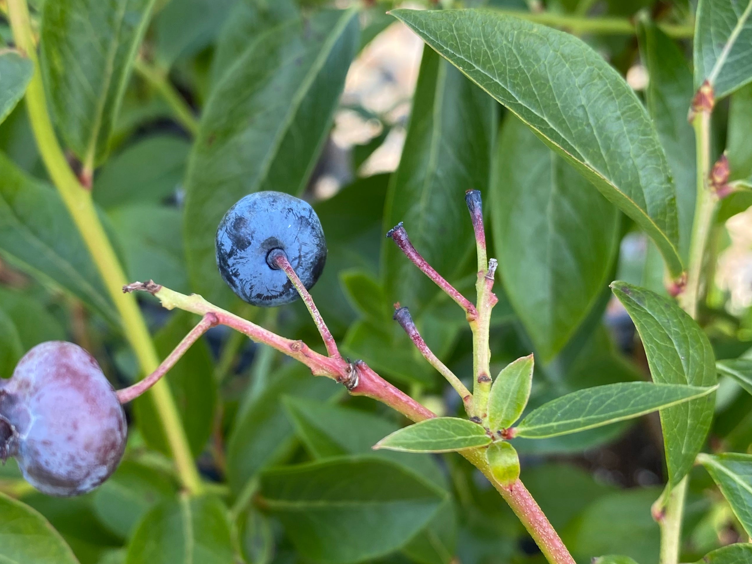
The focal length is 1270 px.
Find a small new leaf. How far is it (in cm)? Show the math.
Position in the image: (604, 406)
Edge pixels: (517, 427), (713, 385)
Size in pixels = √((713 - 517)² + (427 - 385)²) = 200 px
Actual size ≈ 1.8 cm
Depth = focal length · actual size / size in pixels = 1270 · 1.8 / 200 = 11.4 cm
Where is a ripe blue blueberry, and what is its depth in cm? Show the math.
Position in the image: (57, 420)
Edge pixels: (26, 353), (89, 490)
Size in pixels = √((89 - 26)² + (490 - 353)²) = 151 px
Actual size ≈ 1.4 cm
Depth = focal length · actual size / size in pixels = 1270 · 1.4 / 151 = 11.8 cm
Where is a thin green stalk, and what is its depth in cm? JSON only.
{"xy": [691, 306], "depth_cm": 14.8}
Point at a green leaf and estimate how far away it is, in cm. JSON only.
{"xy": [101, 18], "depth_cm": 16.0}
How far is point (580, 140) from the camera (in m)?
0.134
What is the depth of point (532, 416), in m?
0.115
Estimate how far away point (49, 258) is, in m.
0.184
